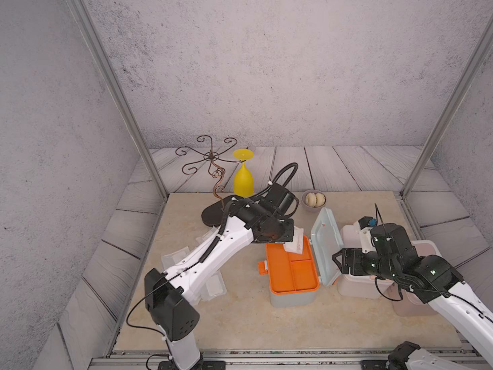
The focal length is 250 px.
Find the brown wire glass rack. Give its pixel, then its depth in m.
(215, 211), 1.150 m
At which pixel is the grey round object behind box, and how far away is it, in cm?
(312, 200), 112.6 cm
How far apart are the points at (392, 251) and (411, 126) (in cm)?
70.8
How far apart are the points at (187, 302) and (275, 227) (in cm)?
27.1
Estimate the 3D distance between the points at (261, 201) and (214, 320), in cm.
49.5
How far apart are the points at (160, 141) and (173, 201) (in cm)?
29.3
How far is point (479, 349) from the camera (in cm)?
43.4
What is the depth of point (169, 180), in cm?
120.8
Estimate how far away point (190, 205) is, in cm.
119.4
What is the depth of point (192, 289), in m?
0.454
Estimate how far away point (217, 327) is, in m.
0.842
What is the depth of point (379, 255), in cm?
55.2
